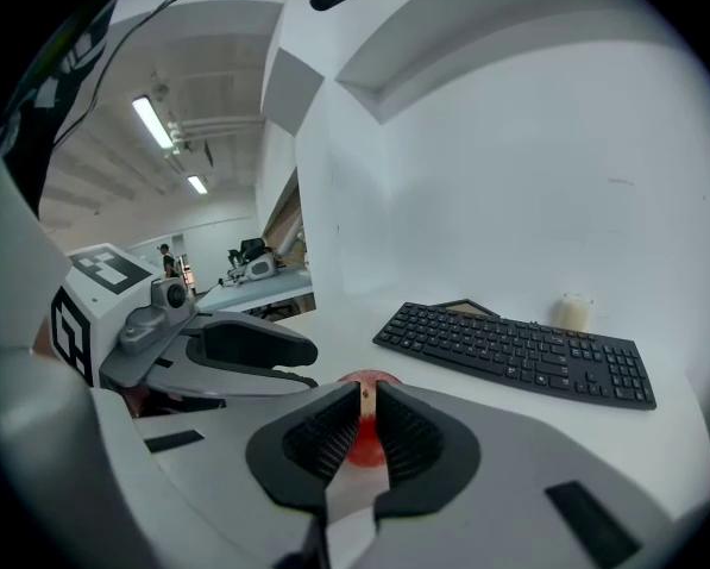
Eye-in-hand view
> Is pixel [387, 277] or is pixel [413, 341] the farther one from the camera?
pixel [387, 277]
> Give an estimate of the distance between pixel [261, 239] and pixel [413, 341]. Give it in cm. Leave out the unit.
310.5
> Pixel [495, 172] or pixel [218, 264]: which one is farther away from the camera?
pixel [218, 264]
